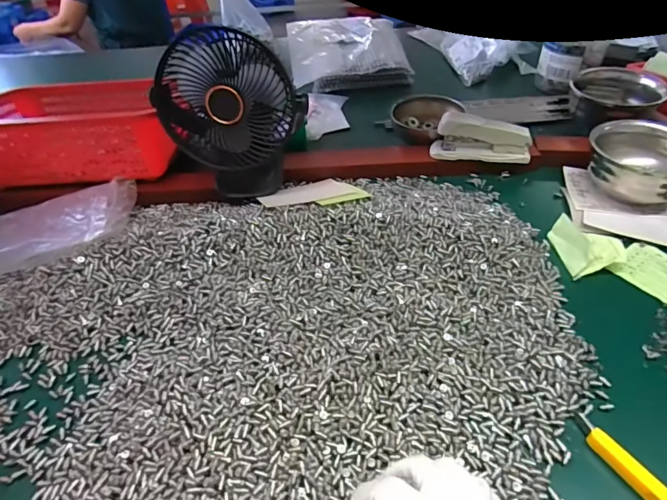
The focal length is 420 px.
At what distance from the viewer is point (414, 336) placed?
38.5 centimetres

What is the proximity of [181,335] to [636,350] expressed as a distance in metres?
0.414

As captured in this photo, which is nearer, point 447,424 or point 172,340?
point 447,424

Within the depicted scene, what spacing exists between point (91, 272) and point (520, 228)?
471mm

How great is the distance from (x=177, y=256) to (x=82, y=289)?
99mm

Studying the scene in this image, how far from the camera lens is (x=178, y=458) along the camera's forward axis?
315 millimetres

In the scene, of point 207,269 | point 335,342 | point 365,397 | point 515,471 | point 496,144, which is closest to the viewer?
point 515,471

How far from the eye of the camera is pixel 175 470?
0.311 m

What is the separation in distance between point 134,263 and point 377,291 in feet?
0.837

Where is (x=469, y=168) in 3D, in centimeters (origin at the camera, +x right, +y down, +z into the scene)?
(18.7, -11.1, 57.6)

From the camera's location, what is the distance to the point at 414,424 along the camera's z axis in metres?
0.329

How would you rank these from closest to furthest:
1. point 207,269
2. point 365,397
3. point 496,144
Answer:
point 365,397 → point 207,269 → point 496,144

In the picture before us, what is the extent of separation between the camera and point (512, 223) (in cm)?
49.2

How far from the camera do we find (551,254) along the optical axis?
0.457 meters

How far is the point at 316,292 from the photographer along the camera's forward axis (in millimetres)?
435

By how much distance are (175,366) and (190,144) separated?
25.3 centimetres

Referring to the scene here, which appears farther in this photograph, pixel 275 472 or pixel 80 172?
pixel 80 172

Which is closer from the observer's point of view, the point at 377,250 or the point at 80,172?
the point at 377,250

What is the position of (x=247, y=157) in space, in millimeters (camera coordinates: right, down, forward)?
(-99, -107, 489)

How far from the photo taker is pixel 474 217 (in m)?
0.477

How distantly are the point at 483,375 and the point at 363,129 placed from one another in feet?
1.516

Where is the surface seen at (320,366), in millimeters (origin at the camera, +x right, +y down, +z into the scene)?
(-11, 99, 361)

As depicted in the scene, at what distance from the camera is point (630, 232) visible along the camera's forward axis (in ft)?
1.533
